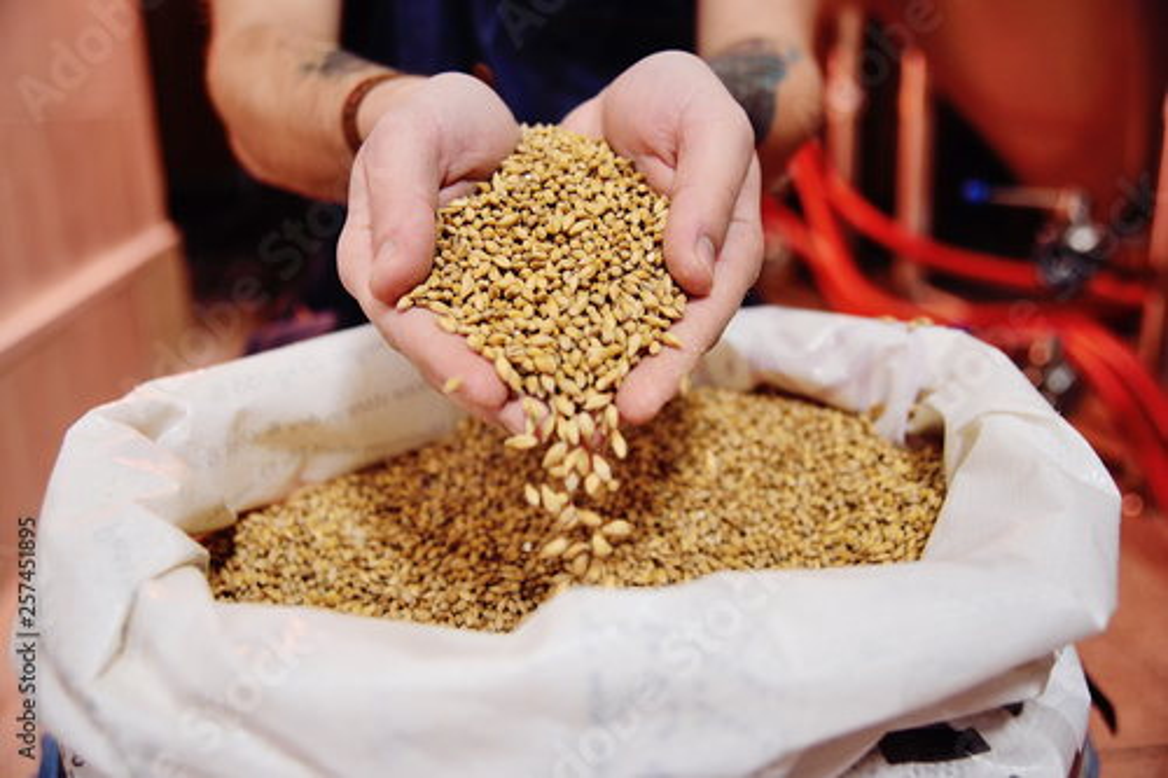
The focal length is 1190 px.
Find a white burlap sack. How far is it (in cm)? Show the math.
Location: (580, 645)
Edge pixels: (47, 608), (1113, 561)
Span in pixels = sqrt((1113 - 47)^2 + (608 - 561)^2) = 1067 px
Real span ≈ 47.0 cm
Distance = focal length * real span / span in pixels = 1190 * 47.0 / 1067 = 52.4 cm
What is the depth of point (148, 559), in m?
0.564
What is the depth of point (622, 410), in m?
0.629
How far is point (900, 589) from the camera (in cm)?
52.5
